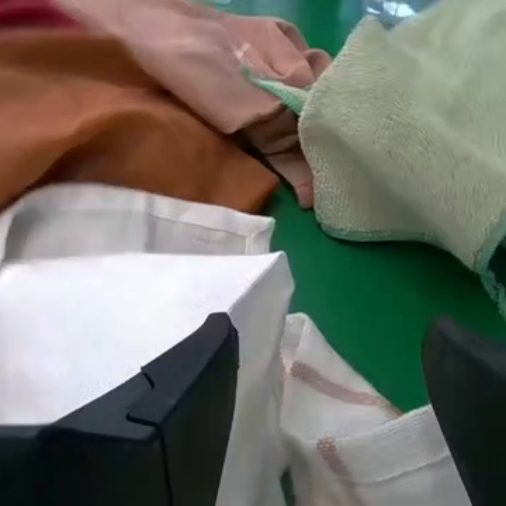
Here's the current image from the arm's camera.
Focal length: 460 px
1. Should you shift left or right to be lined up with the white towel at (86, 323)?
Left.
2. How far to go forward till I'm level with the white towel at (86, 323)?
3.8 cm.
